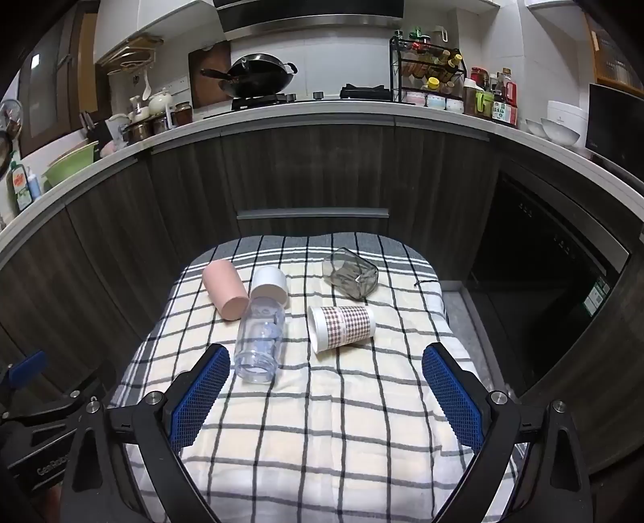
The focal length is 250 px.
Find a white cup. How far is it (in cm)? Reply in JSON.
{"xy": [269, 280], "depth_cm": 41.5}
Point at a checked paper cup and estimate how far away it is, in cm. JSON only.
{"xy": [334, 327], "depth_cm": 34.3}
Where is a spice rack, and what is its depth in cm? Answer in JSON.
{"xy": [397, 77], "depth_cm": 89.6}
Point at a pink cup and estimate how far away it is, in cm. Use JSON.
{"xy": [222, 282], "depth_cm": 41.8}
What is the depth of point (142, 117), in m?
0.914
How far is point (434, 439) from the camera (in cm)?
24.6
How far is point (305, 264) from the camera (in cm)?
54.9
